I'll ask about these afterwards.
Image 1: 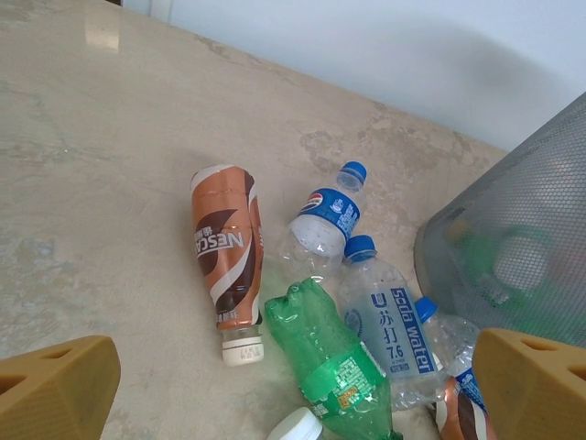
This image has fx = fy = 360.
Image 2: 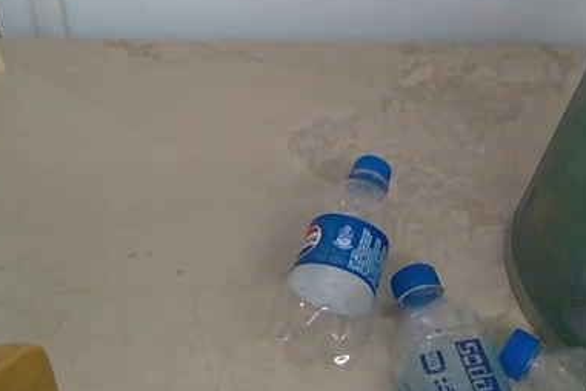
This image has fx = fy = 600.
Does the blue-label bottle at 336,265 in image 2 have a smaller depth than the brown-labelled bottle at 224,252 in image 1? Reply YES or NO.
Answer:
NO
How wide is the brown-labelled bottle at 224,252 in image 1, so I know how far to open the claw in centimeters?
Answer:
5.0cm
